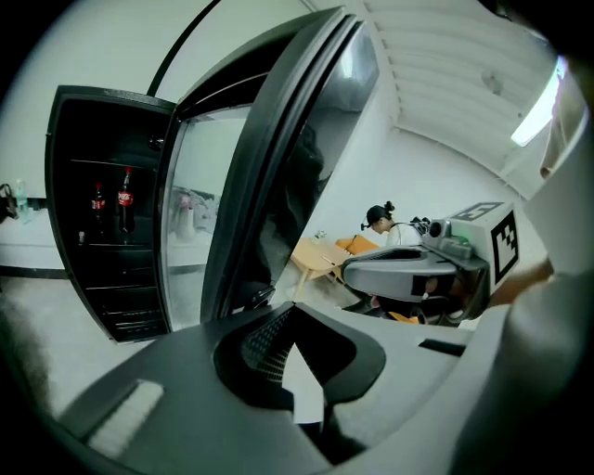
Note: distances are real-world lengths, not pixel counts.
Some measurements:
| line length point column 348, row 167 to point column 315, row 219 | 79.1 cm |
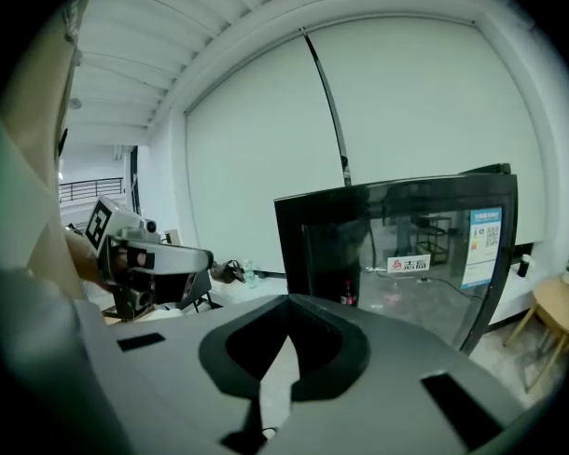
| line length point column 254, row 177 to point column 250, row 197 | 16.2 cm |
